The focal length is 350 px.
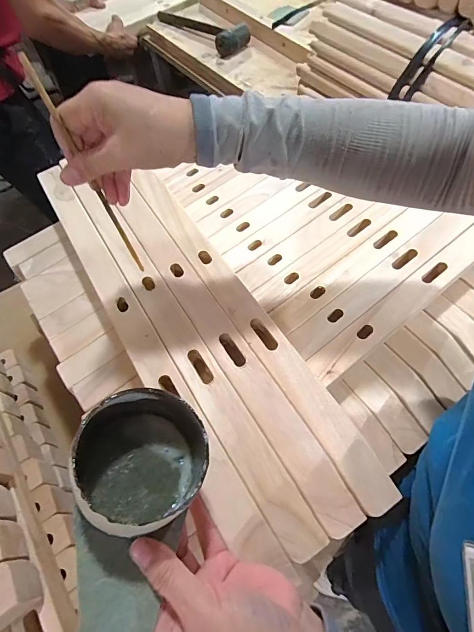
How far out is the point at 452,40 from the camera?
1.554ft

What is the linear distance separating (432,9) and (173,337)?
23.13 inches

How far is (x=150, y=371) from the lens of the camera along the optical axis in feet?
1.079

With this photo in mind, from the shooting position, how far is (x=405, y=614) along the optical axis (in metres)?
0.339

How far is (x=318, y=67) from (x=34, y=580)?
78.3 centimetres

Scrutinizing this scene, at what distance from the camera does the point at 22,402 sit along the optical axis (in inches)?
19.28

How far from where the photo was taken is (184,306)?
0.363 meters

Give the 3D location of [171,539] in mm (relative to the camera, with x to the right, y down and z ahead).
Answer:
(-42, 144, 226)

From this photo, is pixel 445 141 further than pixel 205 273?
No

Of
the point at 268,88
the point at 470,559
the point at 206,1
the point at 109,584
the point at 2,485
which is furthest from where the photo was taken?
the point at 206,1

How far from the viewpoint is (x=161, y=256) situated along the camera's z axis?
0.399m

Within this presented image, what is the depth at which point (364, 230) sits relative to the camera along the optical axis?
0.439 m

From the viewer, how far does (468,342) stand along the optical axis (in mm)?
404

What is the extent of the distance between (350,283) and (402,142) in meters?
0.175

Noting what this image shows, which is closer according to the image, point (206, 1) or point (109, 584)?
point (109, 584)

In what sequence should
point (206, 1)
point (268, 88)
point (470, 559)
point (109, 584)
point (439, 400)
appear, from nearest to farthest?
1. point (470, 559)
2. point (109, 584)
3. point (439, 400)
4. point (268, 88)
5. point (206, 1)

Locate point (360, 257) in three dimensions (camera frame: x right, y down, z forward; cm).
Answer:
(14.8, -7.1, 42.2)

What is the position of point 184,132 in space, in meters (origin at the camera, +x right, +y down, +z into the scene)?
(-0.036, -0.127, 0.244)

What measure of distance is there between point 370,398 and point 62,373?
333 mm

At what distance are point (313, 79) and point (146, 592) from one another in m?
0.744

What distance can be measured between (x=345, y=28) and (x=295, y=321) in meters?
0.520

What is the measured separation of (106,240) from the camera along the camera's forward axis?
413 millimetres
